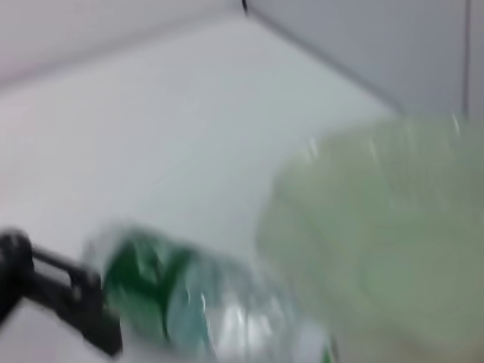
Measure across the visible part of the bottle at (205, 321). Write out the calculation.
Actual size: about 6.2 cm
Edges: (193, 356), (228, 259)
Size in the image = sqrt((228 - 193)^2 + (356 - 259)^2) = 103 px
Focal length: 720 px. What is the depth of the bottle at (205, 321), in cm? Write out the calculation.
Distance = focal length * actual size / size in the image = 720 * 6.2 / 103 = 43.3 cm
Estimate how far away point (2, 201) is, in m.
0.610
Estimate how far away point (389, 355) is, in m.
0.436
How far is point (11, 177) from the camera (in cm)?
63.7
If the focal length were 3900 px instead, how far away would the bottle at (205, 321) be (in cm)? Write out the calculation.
Distance = focal length * actual size / size in the image = 3900 * 6.2 / 103 = 234.8 cm
